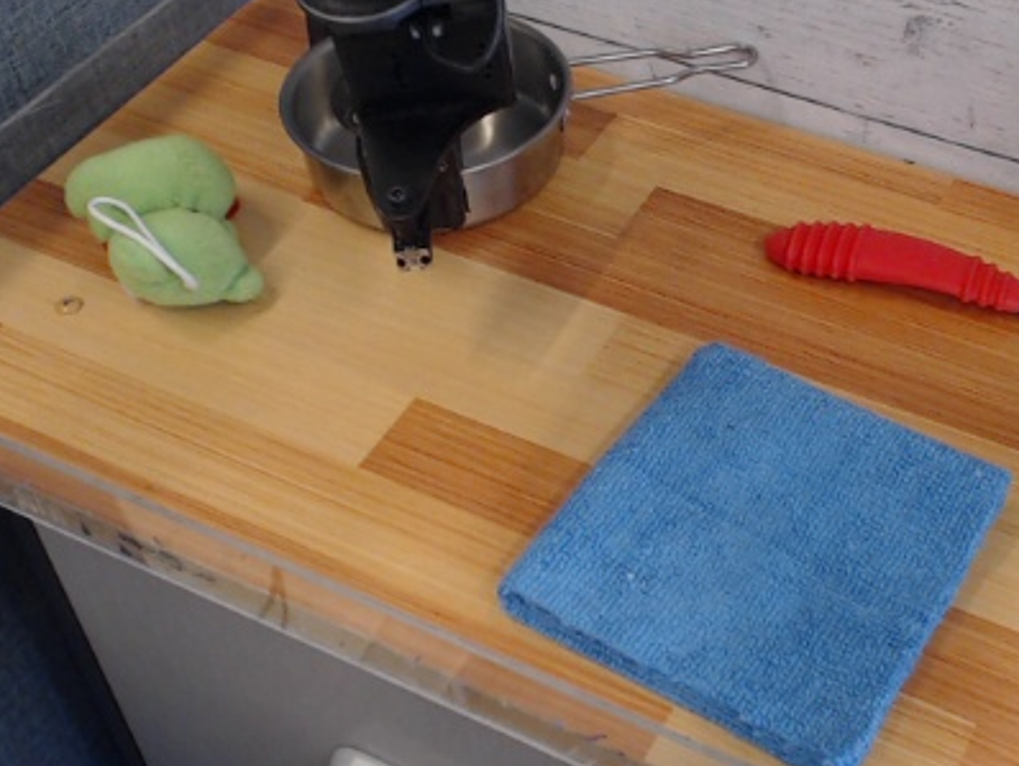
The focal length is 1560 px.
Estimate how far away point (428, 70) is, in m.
0.437
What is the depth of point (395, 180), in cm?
43.7
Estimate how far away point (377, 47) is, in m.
0.426
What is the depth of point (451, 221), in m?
0.501
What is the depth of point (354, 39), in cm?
42.2
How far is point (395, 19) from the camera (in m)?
0.412
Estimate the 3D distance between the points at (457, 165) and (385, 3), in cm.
6.7
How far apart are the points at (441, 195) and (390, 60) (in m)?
0.055
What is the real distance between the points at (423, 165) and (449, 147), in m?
0.024
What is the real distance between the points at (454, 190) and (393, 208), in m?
0.043
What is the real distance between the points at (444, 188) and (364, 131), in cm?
3.4
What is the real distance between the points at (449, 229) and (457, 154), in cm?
4.3
